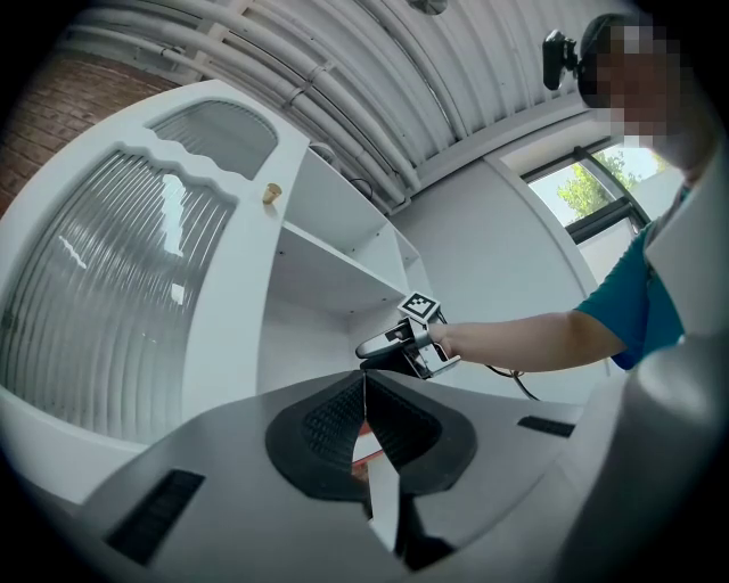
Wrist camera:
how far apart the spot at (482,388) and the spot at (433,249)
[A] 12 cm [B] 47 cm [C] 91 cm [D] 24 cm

C

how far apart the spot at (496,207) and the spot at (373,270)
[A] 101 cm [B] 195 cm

A

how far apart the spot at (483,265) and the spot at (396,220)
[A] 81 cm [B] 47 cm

A

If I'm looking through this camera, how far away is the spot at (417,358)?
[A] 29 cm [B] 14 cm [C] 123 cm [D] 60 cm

A

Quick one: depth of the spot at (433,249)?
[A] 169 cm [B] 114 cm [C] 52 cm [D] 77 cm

B

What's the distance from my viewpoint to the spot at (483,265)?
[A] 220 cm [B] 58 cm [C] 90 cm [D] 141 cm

C

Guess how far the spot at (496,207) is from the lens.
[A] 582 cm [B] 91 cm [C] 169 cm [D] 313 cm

B

